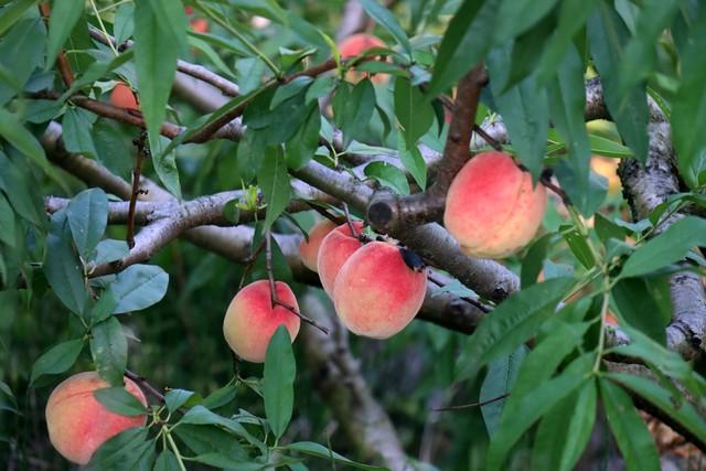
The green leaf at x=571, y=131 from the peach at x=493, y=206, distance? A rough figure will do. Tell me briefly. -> That's roughly 0.07 meters.
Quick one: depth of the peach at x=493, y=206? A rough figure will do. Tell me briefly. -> Approximately 0.97 meters.
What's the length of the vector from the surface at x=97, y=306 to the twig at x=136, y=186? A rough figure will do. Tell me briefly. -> Straight line: 0.12 meters.
